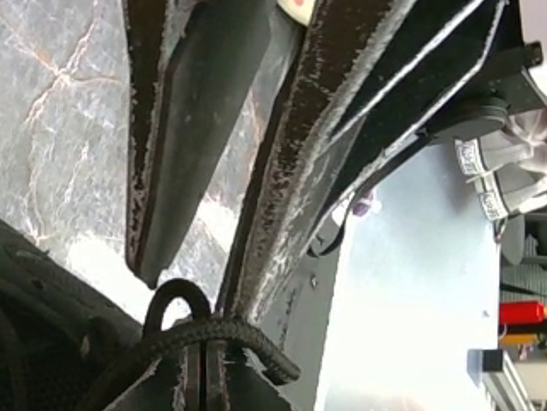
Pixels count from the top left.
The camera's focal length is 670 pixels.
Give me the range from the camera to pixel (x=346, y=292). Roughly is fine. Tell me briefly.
Pixel (x=346, y=292) sits about 49 cm away.
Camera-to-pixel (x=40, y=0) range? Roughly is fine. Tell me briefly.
Around 27 cm.
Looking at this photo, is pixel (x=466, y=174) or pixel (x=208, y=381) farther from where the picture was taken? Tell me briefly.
That's pixel (x=466, y=174).
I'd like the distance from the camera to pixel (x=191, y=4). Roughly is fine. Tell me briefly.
Estimated at 12 cm.
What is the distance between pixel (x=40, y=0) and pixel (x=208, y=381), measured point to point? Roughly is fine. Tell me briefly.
They're about 21 cm apart.
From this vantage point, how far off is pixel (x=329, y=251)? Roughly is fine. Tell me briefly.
Around 45 cm.
